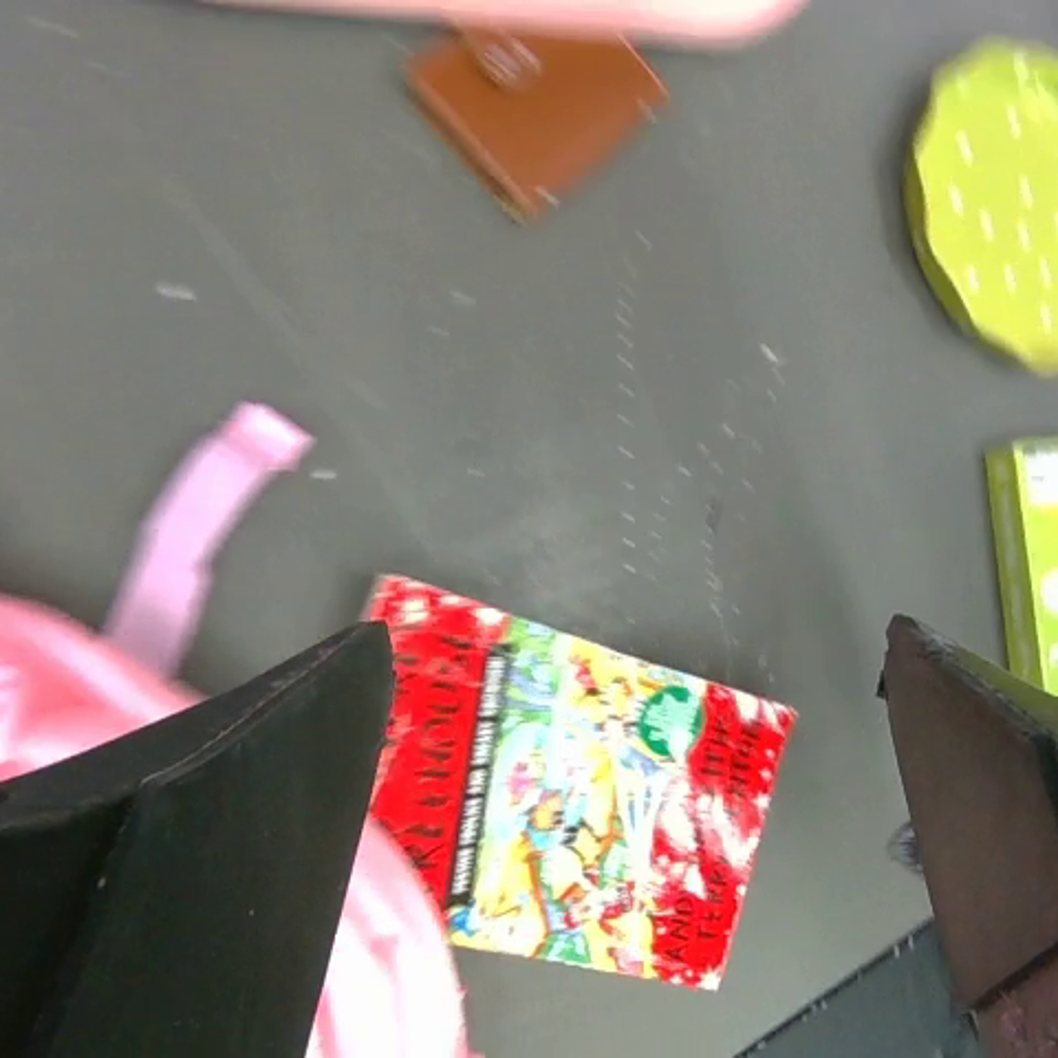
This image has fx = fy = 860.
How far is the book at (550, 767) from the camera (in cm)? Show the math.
Physical span ≈ 13.1 cm
Edge pixels: (499, 954), (586, 642)
Apparent span = sqrt((586 - 499)^2 + (954 - 642)^2) = 324 px
Depth = focal length * physical span / apparent span = 860 * 13.1 / 324 = 34.8 cm
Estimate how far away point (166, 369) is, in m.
0.33
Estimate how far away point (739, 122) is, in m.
0.45
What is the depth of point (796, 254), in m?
0.46
